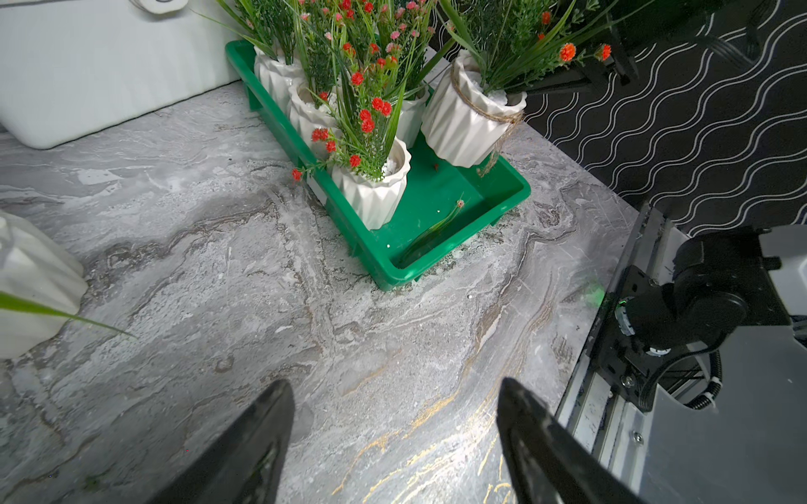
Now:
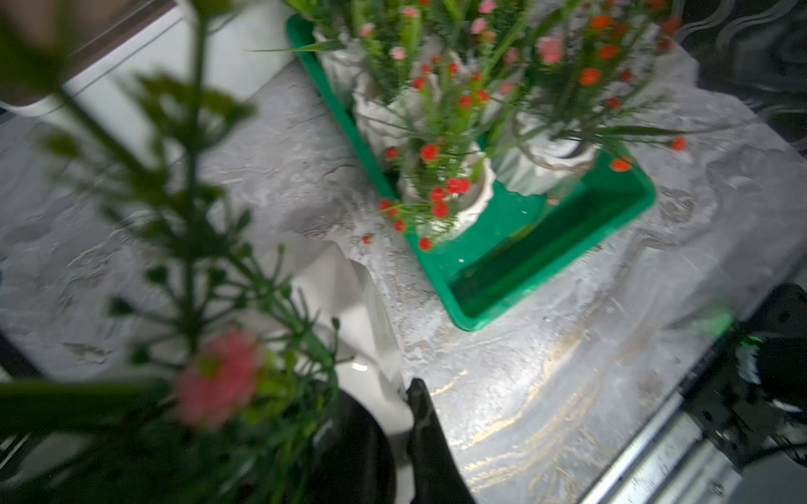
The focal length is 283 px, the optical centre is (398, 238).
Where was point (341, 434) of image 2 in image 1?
moved
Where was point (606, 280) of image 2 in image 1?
[510, 264]
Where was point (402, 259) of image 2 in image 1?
[330, 245]
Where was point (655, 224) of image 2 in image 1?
[537, 226]
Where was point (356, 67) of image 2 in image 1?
[291, 78]
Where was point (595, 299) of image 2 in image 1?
[505, 279]
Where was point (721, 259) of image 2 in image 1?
[585, 251]
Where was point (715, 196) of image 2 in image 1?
[570, 209]
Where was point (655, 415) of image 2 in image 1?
[573, 376]
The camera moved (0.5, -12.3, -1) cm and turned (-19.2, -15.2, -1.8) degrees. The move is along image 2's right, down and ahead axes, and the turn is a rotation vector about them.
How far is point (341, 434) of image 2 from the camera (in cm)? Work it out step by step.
Match in image 1: it moved, so can't triangulate
Estimated depth ≈ 7.0 cm
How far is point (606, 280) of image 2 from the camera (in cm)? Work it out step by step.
Match in image 1: (510, 264)
Lens distortion: small
With the camera's turn undone = (510, 264) rotated by (19.2, 15.2, 1.8) degrees = (615, 169)
Disparity in y = 169 - 280 = -111 px
Pixels from centre = 169 - 238 = -69 px
Depth = (focal length × move down - pixels from centre × move ahead) / disparity = (283 × (-12.3) - (-69) × (-1)) / (-111) = (-3480.9 - 69) / (-111) = -3549.9 / (-111) = 32.0 cm
